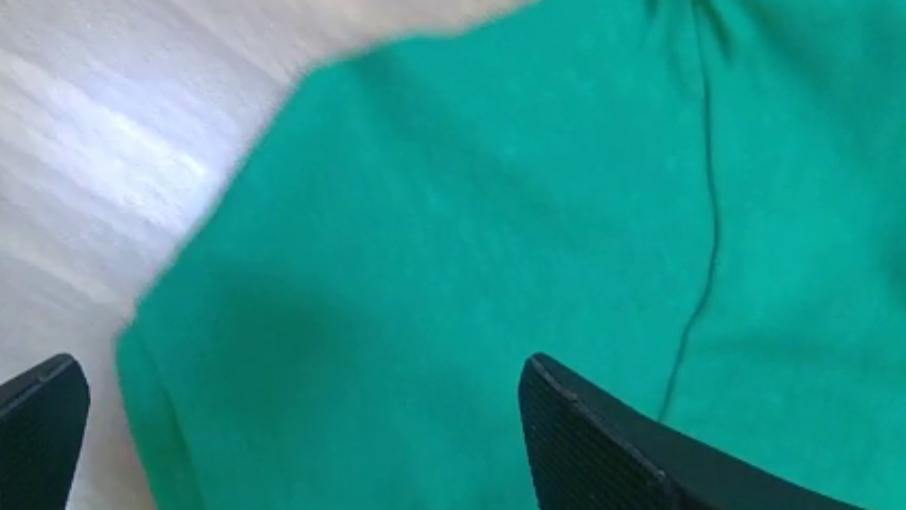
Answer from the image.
Prompt: Is the gripper currently to the right of the green cloth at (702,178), so that it must move left? (Y/N)
Response: N

